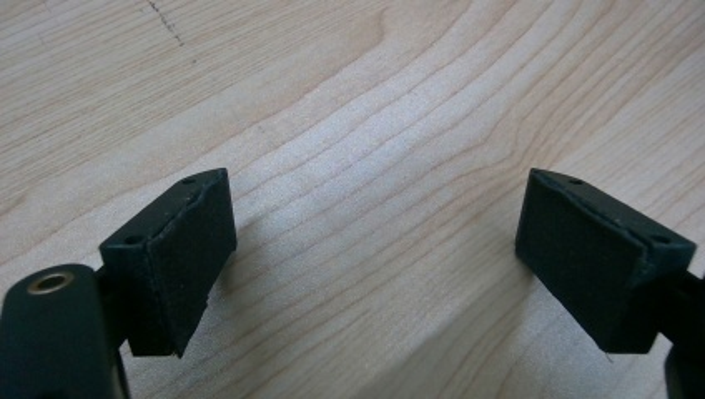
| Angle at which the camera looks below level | 67 deg |
